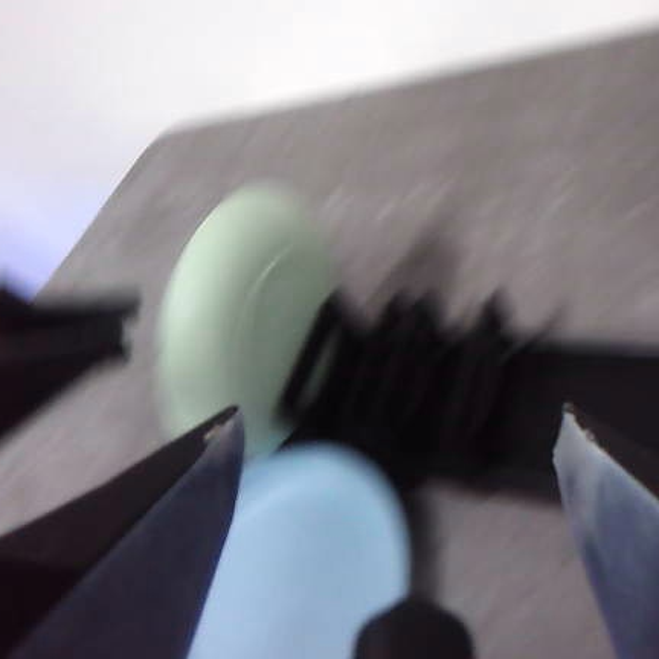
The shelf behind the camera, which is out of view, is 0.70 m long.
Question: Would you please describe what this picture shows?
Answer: This is a blurry close-up of a pale green plate and a light blue plate by a black pronged rack on a grey surface, with gripper fingers at the edges.

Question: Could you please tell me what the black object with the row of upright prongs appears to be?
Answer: A dish rack

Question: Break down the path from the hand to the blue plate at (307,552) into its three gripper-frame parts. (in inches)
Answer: left: 2.6, down: 10.6 and forward: 10.4

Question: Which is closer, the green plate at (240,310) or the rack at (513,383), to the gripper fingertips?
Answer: green plate

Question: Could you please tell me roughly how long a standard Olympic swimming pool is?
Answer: A standard Olympic swimming pool is 50 metres long.

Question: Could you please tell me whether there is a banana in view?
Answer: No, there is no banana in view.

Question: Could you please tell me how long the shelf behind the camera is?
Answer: 0.70 m

